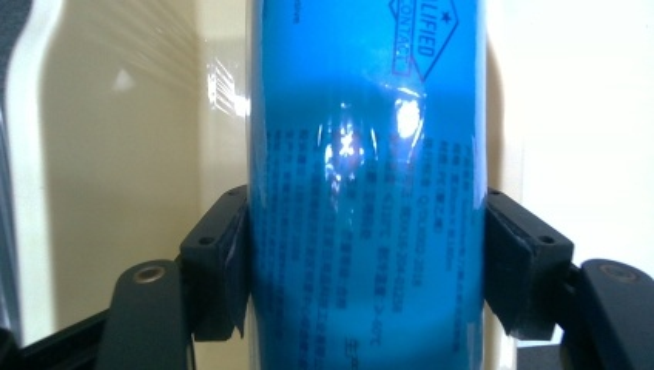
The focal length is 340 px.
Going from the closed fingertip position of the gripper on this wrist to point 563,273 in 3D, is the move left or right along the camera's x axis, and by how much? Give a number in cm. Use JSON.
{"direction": "right", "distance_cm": 3.9}

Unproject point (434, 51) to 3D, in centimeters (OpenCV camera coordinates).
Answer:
(2.1, -2.7, 6.7)

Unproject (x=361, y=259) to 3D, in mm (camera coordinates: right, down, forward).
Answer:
(7, 15, 67)

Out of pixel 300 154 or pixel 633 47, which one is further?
pixel 633 47

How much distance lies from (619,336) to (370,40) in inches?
2.49

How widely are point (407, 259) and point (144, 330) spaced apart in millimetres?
48

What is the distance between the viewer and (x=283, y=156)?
0.069 metres

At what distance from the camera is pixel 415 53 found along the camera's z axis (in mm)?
66

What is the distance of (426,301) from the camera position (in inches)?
2.70

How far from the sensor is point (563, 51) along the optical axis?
0.283m

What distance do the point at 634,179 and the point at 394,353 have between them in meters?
0.362

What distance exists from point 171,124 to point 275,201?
0.628 ft

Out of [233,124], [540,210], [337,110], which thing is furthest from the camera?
[540,210]

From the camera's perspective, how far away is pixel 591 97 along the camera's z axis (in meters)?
0.291

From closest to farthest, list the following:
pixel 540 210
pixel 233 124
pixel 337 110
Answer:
pixel 337 110, pixel 233 124, pixel 540 210

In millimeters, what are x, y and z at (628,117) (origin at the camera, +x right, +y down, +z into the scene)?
(270, -60, 298)

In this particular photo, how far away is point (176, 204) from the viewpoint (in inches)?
9.46

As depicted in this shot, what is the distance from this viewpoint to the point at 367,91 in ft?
0.214

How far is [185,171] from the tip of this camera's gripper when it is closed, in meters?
0.181

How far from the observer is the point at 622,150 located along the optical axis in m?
0.301

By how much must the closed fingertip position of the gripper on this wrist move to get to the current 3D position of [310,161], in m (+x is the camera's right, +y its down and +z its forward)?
(-0.013, -0.012, -0.047)

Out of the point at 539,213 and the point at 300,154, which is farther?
the point at 539,213

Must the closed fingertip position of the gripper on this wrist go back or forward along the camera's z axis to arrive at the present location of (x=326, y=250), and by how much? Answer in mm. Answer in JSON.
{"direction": "back", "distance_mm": 46}

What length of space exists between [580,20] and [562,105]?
0.071m

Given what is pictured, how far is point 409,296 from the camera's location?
0.222 feet

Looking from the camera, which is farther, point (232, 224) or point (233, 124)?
point (233, 124)
